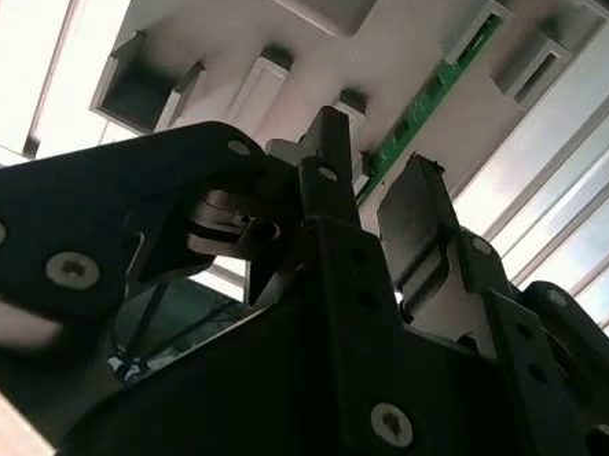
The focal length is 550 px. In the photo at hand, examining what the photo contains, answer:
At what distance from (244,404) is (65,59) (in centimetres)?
29.5

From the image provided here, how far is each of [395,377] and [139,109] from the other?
24.6cm

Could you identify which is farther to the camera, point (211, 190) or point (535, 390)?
point (211, 190)

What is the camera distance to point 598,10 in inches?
8.85

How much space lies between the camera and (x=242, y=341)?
0.257 feet

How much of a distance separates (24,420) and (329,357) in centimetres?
3.6

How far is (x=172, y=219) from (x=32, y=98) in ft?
0.875

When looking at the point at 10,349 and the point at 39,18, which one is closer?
the point at 10,349

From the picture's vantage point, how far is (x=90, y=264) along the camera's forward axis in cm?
7.5

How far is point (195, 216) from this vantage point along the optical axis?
4.26 inches

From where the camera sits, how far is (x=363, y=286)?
8.8 cm

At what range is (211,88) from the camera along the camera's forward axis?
301 millimetres

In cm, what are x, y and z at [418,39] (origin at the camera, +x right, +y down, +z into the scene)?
(5.9, -9.8, 27.4)

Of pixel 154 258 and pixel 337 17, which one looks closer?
pixel 154 258

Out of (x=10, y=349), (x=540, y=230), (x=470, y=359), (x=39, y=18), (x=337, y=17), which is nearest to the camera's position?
(x=10, y=349)

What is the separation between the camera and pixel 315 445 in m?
0.069

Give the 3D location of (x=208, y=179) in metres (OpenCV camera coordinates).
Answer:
(-0.018, -0.009, 0.102)

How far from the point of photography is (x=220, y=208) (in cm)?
10.8

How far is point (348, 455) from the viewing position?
0.205 ft

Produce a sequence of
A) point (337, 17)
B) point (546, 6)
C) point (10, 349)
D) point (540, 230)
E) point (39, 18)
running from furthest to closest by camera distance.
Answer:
point (540, 230), point (39, 18), point (546, 6), point (337, 17), point (10, 349)

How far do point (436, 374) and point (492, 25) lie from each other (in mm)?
210

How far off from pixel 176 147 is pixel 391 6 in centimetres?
19.9

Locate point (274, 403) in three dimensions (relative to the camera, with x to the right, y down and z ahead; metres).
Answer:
(-0.004, 0.022, 0.072)
